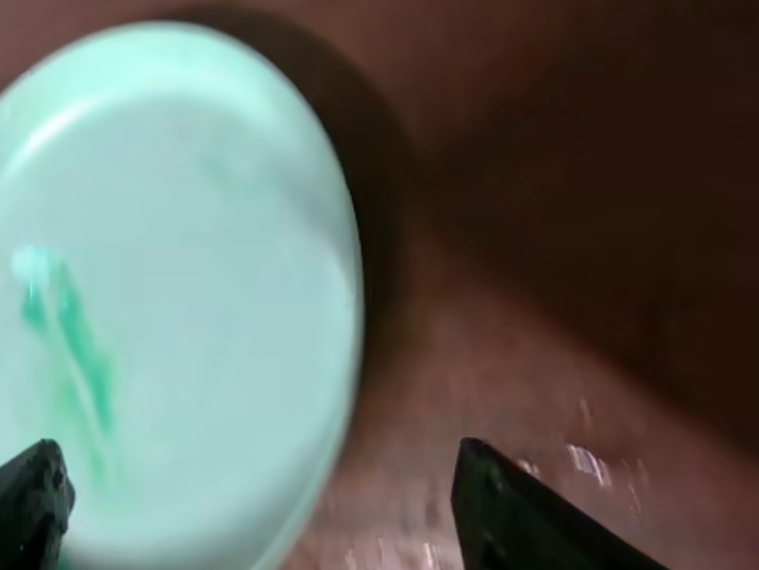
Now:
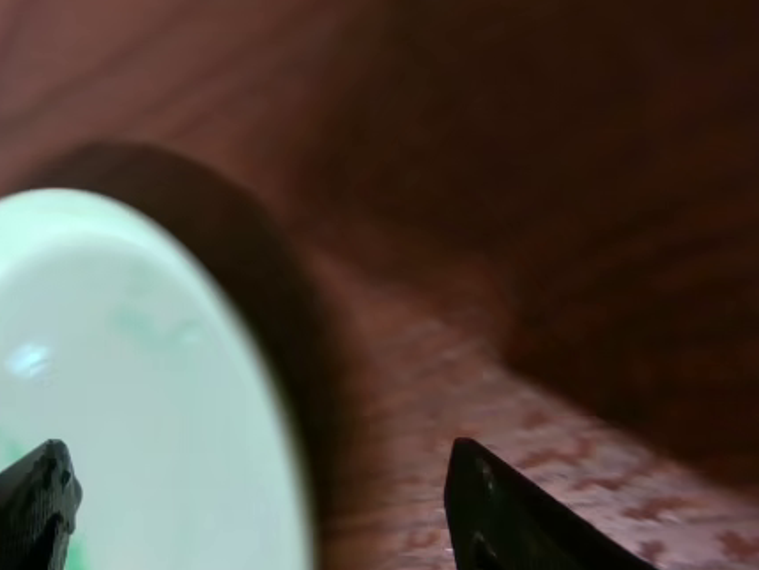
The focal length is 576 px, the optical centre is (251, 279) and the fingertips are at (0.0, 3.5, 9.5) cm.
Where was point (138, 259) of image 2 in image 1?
[229, 113]
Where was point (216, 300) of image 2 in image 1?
[313, 147]
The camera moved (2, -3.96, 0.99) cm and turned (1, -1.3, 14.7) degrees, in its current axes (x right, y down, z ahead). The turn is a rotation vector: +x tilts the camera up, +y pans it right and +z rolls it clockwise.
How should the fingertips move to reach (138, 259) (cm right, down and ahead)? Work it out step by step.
Same point in image 1: (229, 113)
Lens distortion: small
Corrected for the turn = (229, 113) rotated by (-1, 1.3, -14.7) degrees = (202, 133)
Parallax in y = 133 - 259 = -126 px
Pixels from centre = 133 - 279 = -146 px
Depth = (focal length * move down - pixels from centre * move ahead) / parallax = (576 * (-3.96) - (-146) * 0.99) / (-126) = (-2280.96 - (-144.54)) / (-126) = -2136.42 / (-126) = 17.0 cm
Right of the camera = (x - centre x) * depth / focal length = (138 - 251) * 17.0 / 576 = -3.3 cm
Down from the camera = (y - centre y) * depth / focal length = (259 - 279) * 17.0 / 576 = -0.6 cm
From the fingertips = (right, down, depth) - fingertips = (-3.3, -0.6, 17.0) - (0.0, 3.5, 9.5) = (-3.3, -4.1, 7.5) cm
Would the fingertips close on that exact spot? no
